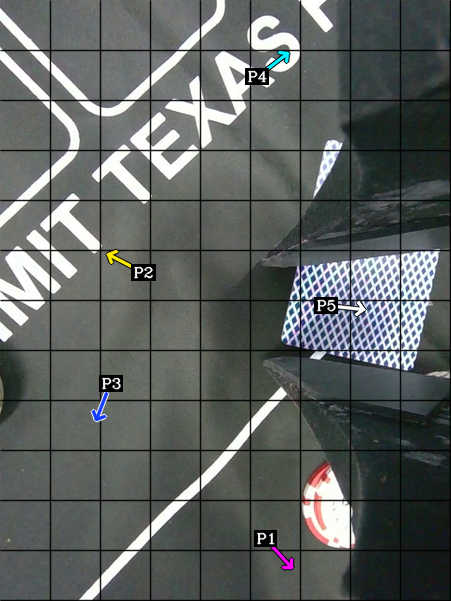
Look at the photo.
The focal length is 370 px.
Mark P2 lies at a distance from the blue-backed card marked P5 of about 0.11 m.
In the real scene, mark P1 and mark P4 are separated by 0.22 m, point to point.
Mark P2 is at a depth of 0.14 m.
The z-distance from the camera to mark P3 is 0.14 m.
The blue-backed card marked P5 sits 0.16 m from the camera.
